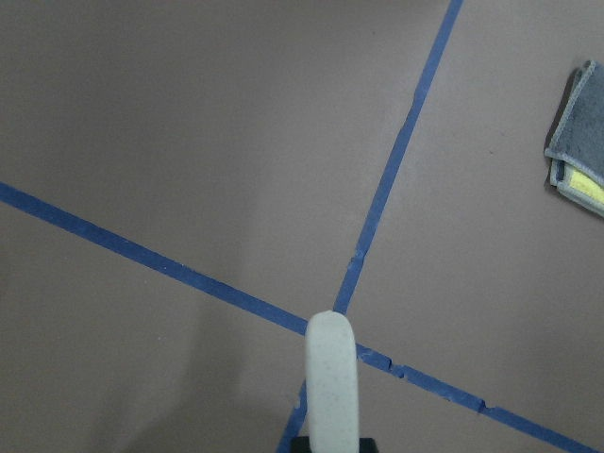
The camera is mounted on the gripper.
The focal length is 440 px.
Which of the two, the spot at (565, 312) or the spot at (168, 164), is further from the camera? the spot at (565, 312)
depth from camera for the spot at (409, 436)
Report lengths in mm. 293 millimetres
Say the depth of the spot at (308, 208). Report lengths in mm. 298 millimetres
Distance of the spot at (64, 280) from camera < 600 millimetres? yes
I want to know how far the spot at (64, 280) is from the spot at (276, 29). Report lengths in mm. 217 millimetres
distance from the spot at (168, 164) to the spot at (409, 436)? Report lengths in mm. 238 millimetres
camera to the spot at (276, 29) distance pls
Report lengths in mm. 312 millimetres
